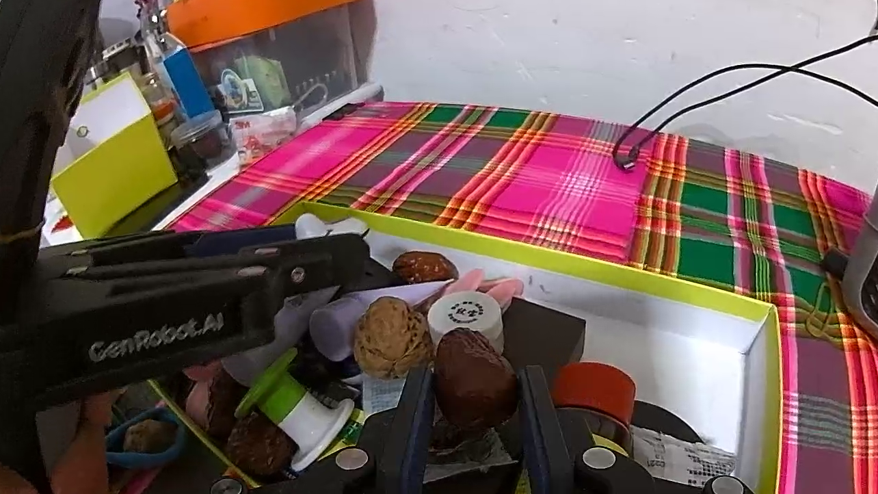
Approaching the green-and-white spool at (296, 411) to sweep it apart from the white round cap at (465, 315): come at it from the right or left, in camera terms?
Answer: Right
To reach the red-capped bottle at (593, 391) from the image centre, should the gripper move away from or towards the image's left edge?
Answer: Away from
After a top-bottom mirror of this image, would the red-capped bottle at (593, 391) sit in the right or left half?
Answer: Right
